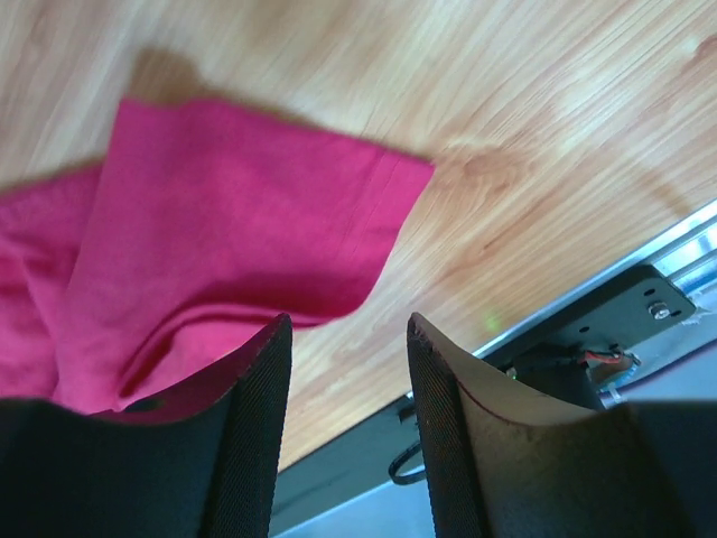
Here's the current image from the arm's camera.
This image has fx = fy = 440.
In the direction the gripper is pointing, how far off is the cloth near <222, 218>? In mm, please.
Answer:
The cloth near <222, 218>: 45 mm.
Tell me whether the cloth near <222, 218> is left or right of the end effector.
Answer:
The answer is left.
